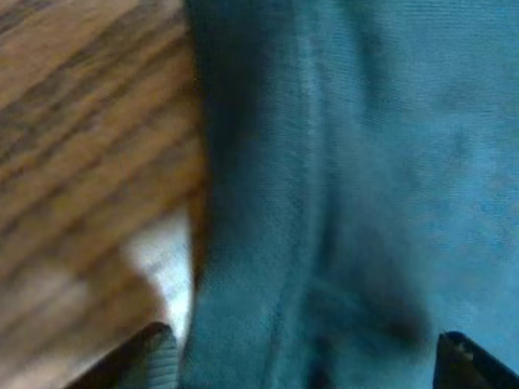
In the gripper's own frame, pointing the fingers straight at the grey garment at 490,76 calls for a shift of 39 mm to the right and 47 mm up.
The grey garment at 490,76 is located 69 mm from the end effector's fingertips.
